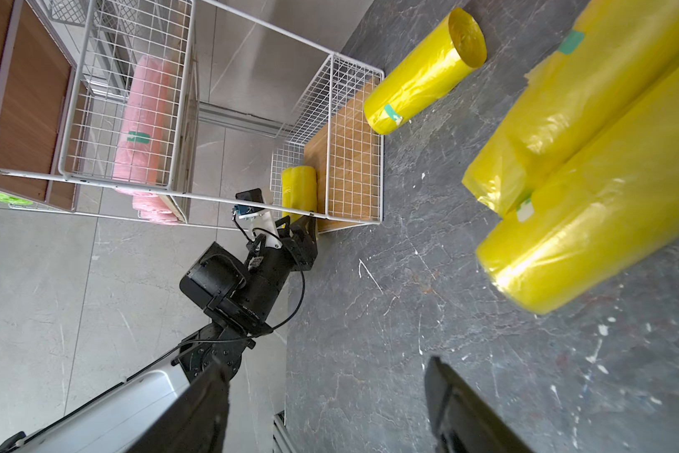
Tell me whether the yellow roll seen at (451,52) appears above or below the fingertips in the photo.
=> In the photo, the yellow roll seen at (451,52) is above the fingertips.
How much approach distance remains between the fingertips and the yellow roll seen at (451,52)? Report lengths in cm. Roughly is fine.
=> Roughly 20 cm.
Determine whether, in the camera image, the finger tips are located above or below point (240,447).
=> The finger tips appear above point (240,447) in the camera image.
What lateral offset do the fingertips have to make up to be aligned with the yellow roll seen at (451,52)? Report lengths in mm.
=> 96 mm to the right, roughly.
